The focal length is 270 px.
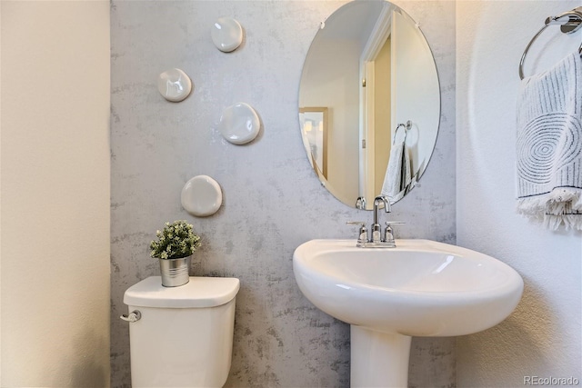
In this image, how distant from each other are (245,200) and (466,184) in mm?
840

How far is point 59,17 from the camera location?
845mm

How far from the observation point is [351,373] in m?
0.89

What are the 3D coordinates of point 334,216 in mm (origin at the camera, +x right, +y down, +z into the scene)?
(169, 89, 1051)

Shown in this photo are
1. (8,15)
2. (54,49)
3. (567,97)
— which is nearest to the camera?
(567,97)

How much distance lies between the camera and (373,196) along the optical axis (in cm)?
106

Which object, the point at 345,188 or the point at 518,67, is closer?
the point at 518,67

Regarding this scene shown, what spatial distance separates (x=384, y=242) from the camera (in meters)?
0.96

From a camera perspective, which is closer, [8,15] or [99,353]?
[8,15]

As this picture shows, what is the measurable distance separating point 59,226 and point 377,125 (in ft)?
3.75

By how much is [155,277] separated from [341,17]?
1230 mm

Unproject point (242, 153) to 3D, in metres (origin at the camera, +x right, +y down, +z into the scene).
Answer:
(-0.19, -0.16, 1.05)

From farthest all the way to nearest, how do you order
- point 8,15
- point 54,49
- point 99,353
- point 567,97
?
point 99,353 > point 54,49 > point 8,15 > point 567,97

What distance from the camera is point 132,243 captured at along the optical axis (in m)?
1.06

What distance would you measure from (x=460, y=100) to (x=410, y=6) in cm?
43

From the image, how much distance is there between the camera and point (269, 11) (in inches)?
41.4

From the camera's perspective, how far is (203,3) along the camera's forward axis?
1065mm

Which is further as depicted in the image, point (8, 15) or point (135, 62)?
point (135, 62)

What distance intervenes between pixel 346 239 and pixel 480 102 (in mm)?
673

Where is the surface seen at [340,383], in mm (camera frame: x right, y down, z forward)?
(193, 741, 1046)

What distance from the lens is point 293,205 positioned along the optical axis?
3.44 feet

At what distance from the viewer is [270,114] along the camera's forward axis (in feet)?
3.46

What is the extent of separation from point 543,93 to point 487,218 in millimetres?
416
